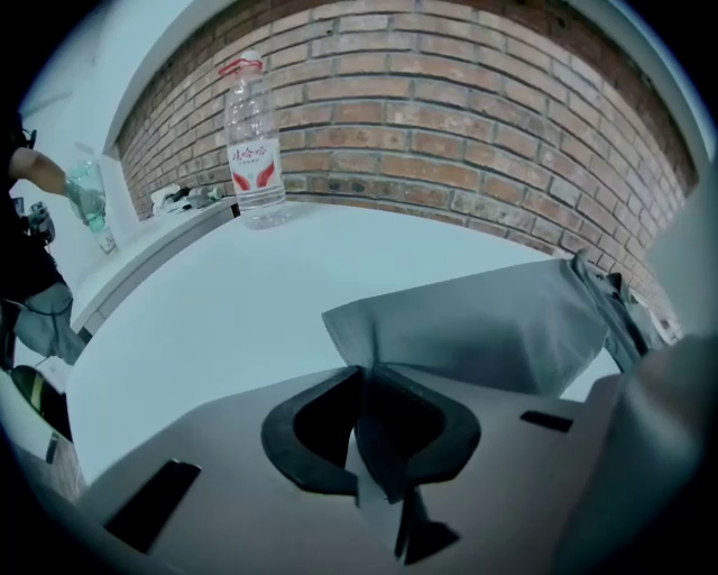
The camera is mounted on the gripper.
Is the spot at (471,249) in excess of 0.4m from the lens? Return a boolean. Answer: false
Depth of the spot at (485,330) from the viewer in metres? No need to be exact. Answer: 0.13
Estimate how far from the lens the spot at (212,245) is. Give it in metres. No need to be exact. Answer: 0.24
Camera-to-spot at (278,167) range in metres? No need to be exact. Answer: 0.24
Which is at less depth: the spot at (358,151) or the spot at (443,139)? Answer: spot at (443,139)
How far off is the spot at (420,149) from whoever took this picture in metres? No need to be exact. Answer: 0.30
